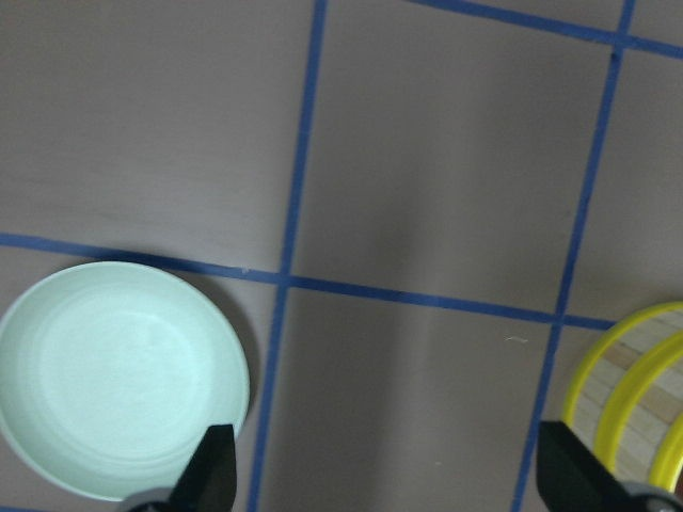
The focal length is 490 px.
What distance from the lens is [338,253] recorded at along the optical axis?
0.42 m

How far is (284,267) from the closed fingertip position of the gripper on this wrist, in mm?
266

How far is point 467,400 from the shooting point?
443 millimetres

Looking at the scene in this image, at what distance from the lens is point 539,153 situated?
0.42 meters

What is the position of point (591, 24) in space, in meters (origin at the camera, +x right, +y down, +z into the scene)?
(0.202, -0.191, 0.405)

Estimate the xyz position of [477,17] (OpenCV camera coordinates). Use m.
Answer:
(0.106, -0.192, 0.397)

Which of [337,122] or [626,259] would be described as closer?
[337,122]

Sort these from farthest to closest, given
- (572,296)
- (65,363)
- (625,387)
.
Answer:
(572,296)
(65,363)
(625,387)

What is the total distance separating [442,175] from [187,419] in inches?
11.84

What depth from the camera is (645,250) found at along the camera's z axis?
0.43 metres

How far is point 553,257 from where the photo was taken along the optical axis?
43.0 cm

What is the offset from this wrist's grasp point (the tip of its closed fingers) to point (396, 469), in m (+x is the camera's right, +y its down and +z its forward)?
(0.034, 0.136, 0.287)

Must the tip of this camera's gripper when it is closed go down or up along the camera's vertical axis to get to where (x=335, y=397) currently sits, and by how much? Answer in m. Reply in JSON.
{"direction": "down", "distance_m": 0.067}

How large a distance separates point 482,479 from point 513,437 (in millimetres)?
48

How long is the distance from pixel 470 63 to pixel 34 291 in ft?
1.27

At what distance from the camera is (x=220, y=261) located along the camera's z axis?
1.346ft

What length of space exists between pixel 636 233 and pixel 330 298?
0.27m

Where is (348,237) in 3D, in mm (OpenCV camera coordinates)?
(2, -15, 415)

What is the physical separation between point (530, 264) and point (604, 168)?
103 mm

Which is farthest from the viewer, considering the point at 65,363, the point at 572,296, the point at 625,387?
the point at 572,296

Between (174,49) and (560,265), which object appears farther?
(560,265)

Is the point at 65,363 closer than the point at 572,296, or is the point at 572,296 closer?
the point at 65,363

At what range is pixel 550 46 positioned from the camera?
0.41m

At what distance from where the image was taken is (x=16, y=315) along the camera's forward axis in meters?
0.38

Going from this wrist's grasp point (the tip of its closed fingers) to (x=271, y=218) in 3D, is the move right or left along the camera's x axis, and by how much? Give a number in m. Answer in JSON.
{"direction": "left", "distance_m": 0.074}

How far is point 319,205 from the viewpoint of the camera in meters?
0.41

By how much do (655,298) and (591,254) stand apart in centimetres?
7.4
